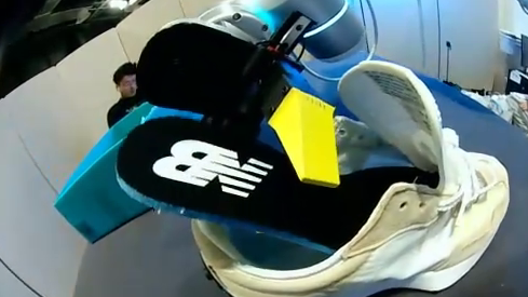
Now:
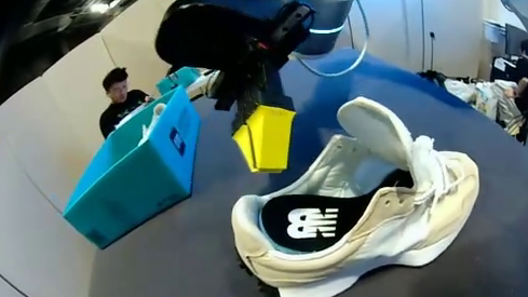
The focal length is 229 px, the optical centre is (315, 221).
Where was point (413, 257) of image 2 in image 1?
[428, 280]
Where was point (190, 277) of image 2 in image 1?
[169, 281]
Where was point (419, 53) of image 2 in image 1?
[435, 64]
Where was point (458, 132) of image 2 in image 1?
[480, 140]
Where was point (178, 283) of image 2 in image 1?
[157, 287]
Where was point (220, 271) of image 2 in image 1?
[200, 279]
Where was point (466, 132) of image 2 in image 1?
[489, 138]
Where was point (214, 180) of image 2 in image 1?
hidden
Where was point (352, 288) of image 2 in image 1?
out of view
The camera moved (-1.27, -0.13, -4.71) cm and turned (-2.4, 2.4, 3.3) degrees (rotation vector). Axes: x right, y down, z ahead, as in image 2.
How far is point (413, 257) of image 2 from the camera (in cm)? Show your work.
Same point in image 1: (428, 280)
Lens distortion: too large to triangulate
Depth ≈ 21.6 cm
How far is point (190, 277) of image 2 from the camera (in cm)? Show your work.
Same point in image 1: (169, 281)
Lens distortion: too large to triangulate
Depth ≈ 27.7 cm
